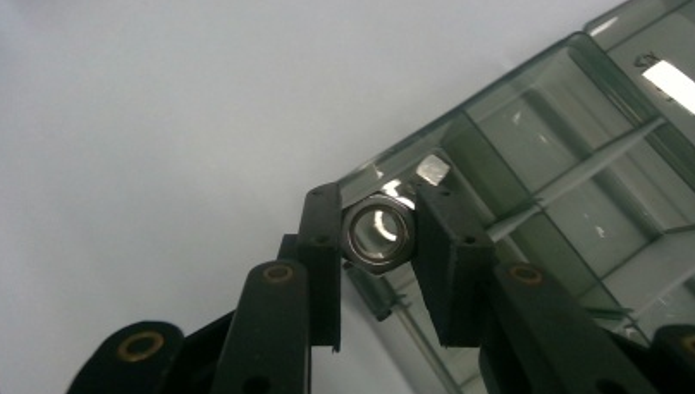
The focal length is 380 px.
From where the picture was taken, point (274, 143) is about 18.9 centimetres away.
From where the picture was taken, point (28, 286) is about 17.0 centimetres away.
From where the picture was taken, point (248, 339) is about 5.4 centimetres away.
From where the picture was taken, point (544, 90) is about 19.5 centimetres away.
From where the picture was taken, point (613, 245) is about 17.7 centimetres away.
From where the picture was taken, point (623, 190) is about 18.3 centimetres away.
